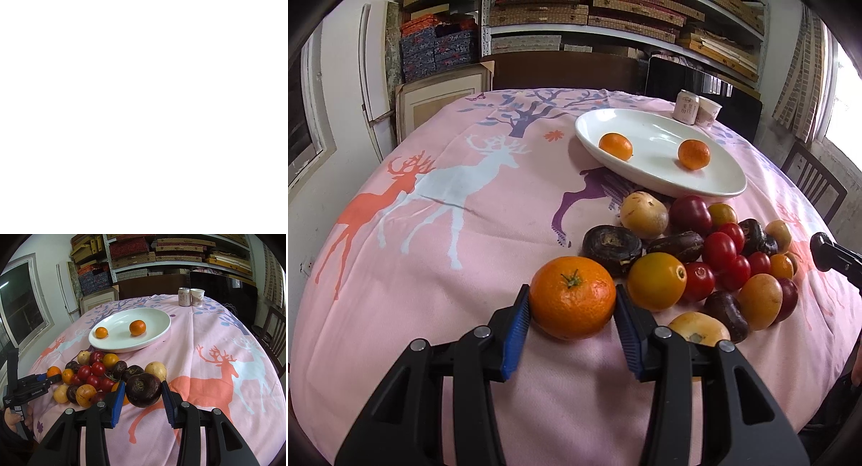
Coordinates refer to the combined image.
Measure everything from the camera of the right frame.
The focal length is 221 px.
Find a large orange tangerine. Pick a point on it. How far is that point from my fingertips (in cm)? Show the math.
Where the fingertips would meet: pixel (571, 293), depth ≈ 13.1 cm
Large orange tangerine: pixel (573, 298), depth ≈ 9.6 cm
Ahead = object depth - fingertip depth = 9.6 - 13.1 = -3.5 cm
Right of the fingertips ≈ 0.1 cm
Down from the fingertips ≈ -0.7 cm
Distance = sqrt(ahead^2 + right^2 + down^2) = sqrt((-3.5)^2 + 0.1^2 + (-0.7)^2) = 3.6 cm
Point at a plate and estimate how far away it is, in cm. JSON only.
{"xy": [719, 186], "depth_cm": 24.7}
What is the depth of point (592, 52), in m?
0.991
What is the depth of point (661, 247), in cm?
14.0
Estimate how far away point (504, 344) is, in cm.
7.1
